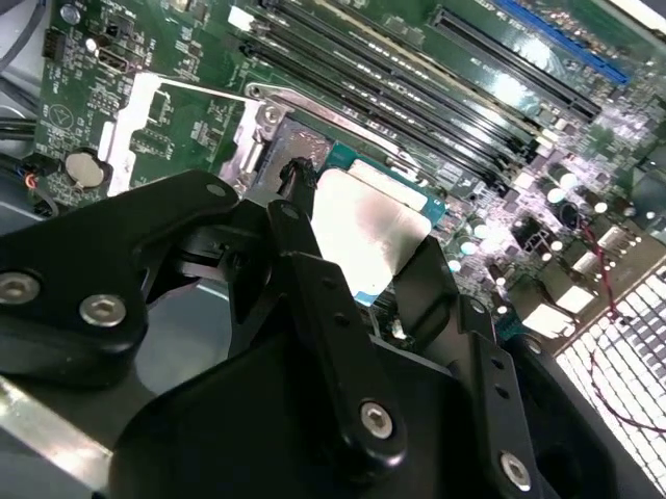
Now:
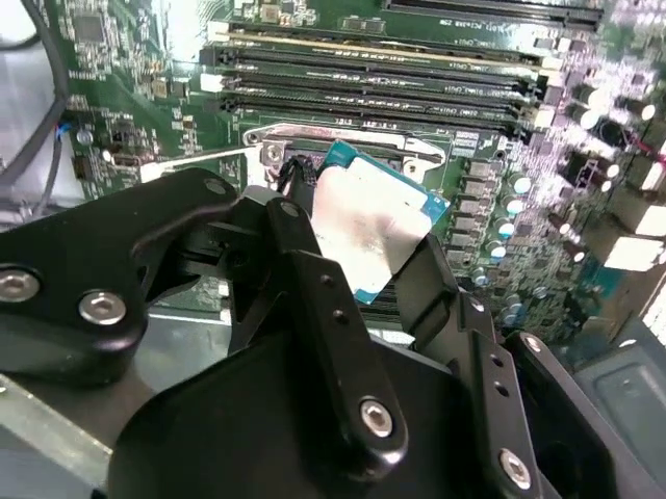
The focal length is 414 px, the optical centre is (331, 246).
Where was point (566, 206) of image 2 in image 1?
[507, 262]
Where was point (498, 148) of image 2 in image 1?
[474, 191]
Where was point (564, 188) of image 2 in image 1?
[511, 247]
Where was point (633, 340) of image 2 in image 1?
hidden
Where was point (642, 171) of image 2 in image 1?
[577, 253]
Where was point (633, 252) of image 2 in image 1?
[546, 319]
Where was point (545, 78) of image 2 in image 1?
[537, 145]
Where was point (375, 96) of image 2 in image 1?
[388, 100]
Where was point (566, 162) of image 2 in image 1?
[522, 225]
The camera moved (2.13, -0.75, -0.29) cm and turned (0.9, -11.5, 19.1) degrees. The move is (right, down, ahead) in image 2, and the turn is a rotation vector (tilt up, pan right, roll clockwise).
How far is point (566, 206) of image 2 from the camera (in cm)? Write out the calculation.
Same point in image 1: (507, 262)
Lens distortion: small
With the camera's turn undone = (507, 262) rotated by (-0.9, 11.5, -19.1) degrees = (610, 191)
Shift in x = 610 − 566 = 44 px
Pixels from centre = 610 − 331 = 279 px
Depth = (focal length × move right − pixels from centre × move ahead) / shift = (414 × 2.13 − 279 × (-0.29)) / 44 = (881.82 − (-80.91)) / 44 = 962.73 / 44 = 21.9 cm
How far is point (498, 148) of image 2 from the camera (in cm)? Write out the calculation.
Same point in image 1: (474, 191)
Lens distortion: small
With the camera's turn undone = (474, 191) rotated by (-0.9, 11.5, -19.1) degrees = (545, 131)
Shift in x = 545 − 498 = 47 px
Pixels from centre = 545 − 331 = 214 px
Depth = (focal length × move right − pixels from centre × move ahead) / shift = (414 × 2.13 − 214 × (-0.29)) / 47 = (881.82 − (-62.06)) / 47 = 943.88 / 47 = 20.1 cm
